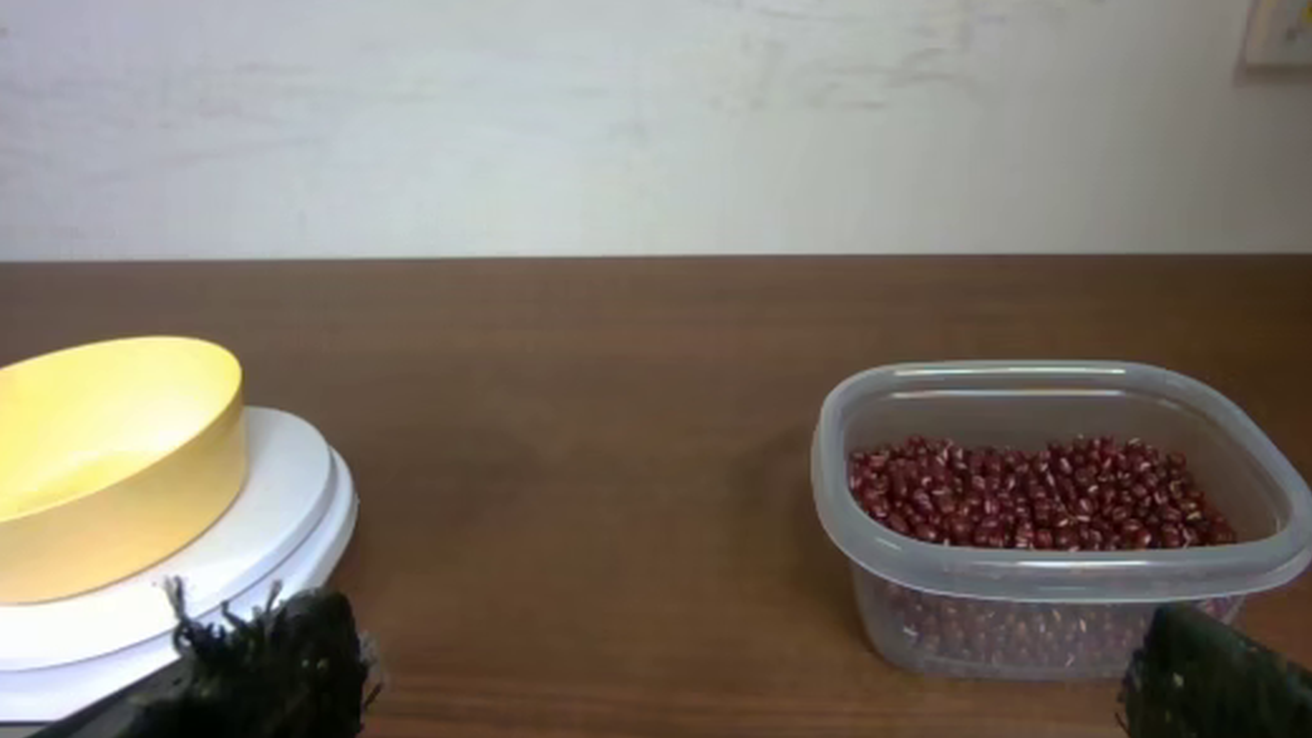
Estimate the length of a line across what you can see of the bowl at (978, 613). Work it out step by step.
True size ≈ 12.3 cm
Opposite edges: (1063, 361), (1063, 678)
Size in the image = 678 − 361 = 317 px
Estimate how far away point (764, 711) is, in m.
0.28
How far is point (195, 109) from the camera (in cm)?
58.5
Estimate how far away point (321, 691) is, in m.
0.09
